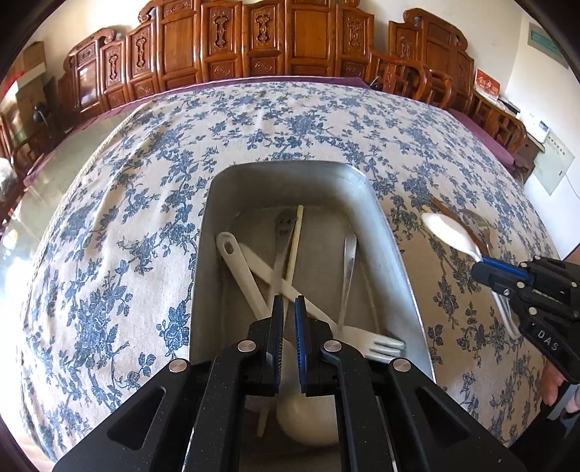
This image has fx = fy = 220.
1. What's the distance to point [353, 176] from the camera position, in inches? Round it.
7
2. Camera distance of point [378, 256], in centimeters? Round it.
16
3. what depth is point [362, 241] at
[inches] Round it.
7
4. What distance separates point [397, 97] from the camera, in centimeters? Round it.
50
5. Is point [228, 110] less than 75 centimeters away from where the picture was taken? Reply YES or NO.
YES
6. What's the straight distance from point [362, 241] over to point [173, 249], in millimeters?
170
